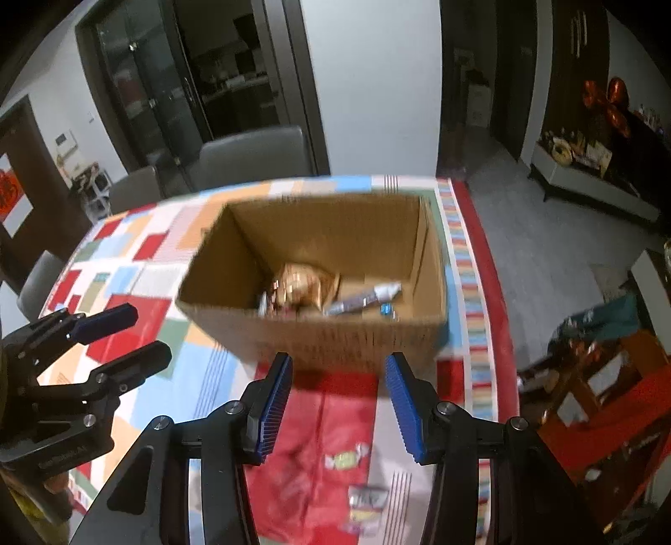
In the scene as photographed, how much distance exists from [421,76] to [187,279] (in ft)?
4.101

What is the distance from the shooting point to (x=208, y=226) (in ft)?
1.728

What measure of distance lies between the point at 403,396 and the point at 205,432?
2.80 inches

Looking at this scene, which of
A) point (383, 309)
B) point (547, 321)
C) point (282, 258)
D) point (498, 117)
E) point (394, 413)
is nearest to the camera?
point (394, 413)

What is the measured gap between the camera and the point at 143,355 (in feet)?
0.350

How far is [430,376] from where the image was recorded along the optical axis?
28.6 centimetres

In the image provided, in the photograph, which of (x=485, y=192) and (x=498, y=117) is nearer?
(x=485, y=192)

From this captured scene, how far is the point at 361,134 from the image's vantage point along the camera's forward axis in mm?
1147

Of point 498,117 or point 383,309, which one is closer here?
point 383,309

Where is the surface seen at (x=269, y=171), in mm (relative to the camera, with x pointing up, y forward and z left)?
(317, 630, 188)

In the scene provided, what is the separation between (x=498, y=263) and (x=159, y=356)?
1.527 meters

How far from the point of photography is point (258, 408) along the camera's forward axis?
7.9 cm

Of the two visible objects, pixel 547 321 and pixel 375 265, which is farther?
pixel 547 321

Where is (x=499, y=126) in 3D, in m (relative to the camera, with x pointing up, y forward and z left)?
(1.910, 2.167, -1.881)

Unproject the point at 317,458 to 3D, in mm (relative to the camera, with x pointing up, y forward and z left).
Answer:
(-191, 245, 25)

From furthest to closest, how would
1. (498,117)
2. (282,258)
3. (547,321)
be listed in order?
1. (498,117)
2. (547,321)
3. (282,258)

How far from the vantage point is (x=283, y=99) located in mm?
1211

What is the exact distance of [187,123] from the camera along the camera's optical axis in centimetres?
119.2

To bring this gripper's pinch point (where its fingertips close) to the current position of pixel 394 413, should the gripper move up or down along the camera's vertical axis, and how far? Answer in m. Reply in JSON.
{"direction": "down", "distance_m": 0.107}

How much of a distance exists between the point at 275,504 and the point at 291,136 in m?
0.734

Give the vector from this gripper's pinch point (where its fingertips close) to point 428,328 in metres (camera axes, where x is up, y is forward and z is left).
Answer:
(0.009, 0.043, -0.061)

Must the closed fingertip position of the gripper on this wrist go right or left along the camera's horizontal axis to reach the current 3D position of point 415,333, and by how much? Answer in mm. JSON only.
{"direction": "right", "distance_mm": 54}

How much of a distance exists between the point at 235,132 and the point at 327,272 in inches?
138.27

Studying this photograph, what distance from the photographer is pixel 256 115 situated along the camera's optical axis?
2697mm

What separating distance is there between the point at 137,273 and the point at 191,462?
45.3 cm

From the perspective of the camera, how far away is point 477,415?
24.7 cm

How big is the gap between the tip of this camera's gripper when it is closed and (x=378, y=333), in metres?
0.062
